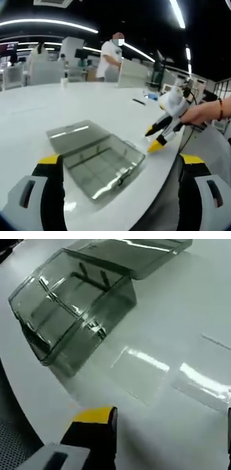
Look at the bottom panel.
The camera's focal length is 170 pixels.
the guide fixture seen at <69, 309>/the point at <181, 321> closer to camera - the point at <181, 321>
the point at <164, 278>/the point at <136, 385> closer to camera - the point at <136, 385>
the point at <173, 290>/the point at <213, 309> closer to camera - the point at <213, 309>
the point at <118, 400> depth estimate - 148 mm
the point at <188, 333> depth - 150 mm
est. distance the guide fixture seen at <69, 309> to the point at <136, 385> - 137 mm
